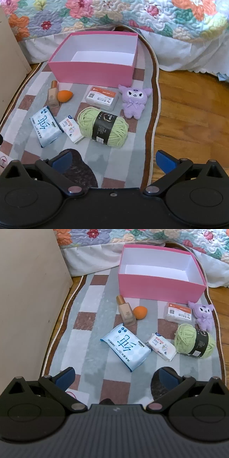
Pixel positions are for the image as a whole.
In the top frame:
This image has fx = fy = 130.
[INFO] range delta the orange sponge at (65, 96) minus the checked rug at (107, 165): 8.1 cm
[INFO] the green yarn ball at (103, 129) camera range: 29.6 cm
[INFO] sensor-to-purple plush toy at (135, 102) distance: 37.2 cm
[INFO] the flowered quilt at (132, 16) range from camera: 36.2 cm
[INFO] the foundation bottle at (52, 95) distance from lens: 39.4 cm
